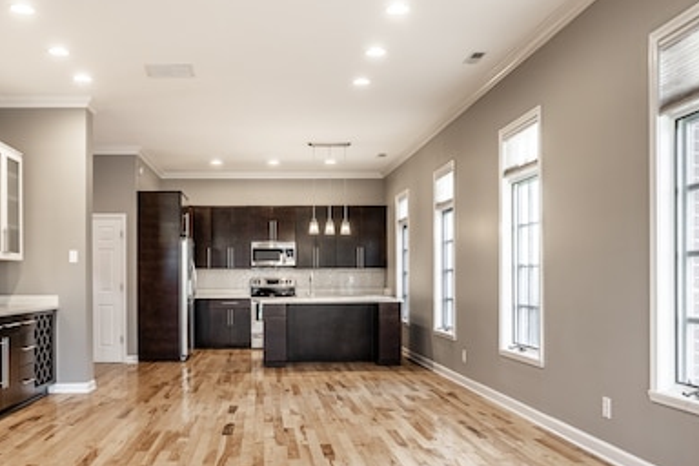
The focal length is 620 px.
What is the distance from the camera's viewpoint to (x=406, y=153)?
8.98m

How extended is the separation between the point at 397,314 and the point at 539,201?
3.50 meters

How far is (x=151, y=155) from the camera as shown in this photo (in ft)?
28.9

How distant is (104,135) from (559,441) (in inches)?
240

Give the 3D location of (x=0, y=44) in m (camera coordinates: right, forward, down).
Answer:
(-2.67, 4.58, -1.44)

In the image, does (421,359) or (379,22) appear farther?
(421,359)

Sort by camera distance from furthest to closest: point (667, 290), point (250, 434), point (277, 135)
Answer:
point (277, 135) → point (250, 434) → point (667, 290)

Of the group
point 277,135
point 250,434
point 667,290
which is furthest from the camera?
point 277,135

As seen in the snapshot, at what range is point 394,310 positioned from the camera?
794 cm

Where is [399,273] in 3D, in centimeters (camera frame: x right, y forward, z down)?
(75, 979, 66)

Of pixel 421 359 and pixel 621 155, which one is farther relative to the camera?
pixel 421 359

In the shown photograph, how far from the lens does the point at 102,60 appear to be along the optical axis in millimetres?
5032

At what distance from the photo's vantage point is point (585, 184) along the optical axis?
165 inches

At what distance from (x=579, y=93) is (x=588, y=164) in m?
0.49

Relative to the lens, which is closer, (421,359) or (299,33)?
(299,33)

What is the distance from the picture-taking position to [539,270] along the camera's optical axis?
4820 millimetres

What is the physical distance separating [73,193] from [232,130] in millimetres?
2247

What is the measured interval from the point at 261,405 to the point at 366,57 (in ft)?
10.1

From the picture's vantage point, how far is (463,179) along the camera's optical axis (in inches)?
260

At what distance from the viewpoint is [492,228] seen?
5.79 meters

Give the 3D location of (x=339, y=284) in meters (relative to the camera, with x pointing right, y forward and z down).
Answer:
(-0.20, 10.58, 0.90)

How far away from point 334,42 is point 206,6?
1.09 meters

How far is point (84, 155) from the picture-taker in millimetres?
5971
